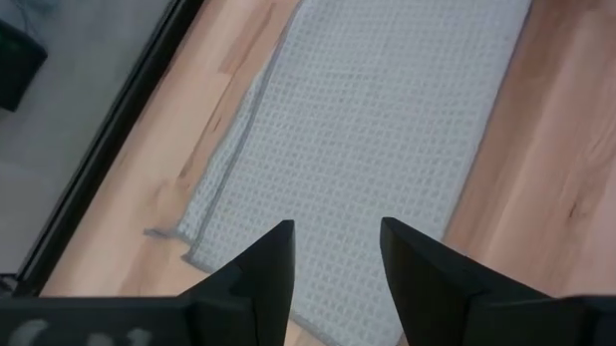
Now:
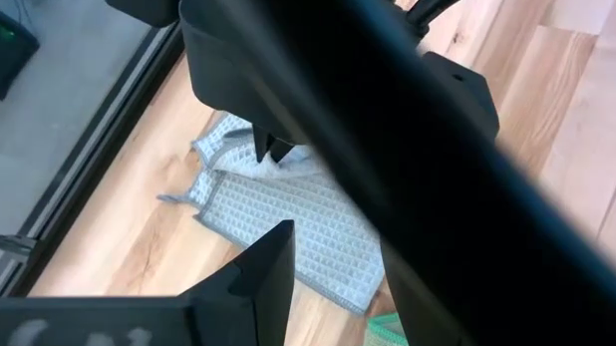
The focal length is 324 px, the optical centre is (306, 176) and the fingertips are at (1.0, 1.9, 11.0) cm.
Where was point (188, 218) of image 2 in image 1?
[177, 260]
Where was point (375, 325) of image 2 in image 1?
out of view
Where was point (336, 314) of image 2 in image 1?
out of view
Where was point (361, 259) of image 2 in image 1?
[375, 306]
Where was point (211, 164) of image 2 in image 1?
[202, 190]
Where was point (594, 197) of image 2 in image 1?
out of view
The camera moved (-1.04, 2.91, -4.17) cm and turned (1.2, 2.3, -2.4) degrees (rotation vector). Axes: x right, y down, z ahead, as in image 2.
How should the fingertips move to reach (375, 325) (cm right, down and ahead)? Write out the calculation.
Same point in image 1: out of view, so can't triangulate
Depth ≈ 23.5 cm
Right of the camera = (x - centre x) × depth / focal length = (375 - 306) × 23.5 / 324 = 5.0 cm
Down from the camera = (y - centre y) × depth / focal length = (325 - 176) × 23.5 / 324 = 10.8 cm
From the fingertips = (right, down, depth) - fingertips = (5.0, 10.8, 23.5) - (1.0, 1.9, 11.0) = (4.0, 8.9, 12.5) cm
Between the fingers? no
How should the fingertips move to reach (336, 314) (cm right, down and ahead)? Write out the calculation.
Same point in image 1: out of view, so can't triangulate
Depth ≈ 25.4 cm
Right of the camera = (x - centre x) × depth / focal length = (336 - 306) × 25.4 / 324 = 2.4 cm
Down from the camera = (y - centre y) × depth / focal length = (314 - 176) × 25.4 / 324 = 10.8 cm
From the fingertips = (right, down, depth) - fingertips = (2.4, 10.8, 25.4) - (1.0, 1.9, 11.0) = (1.4, 8.9, 14.4) cm
Between the fingers? no
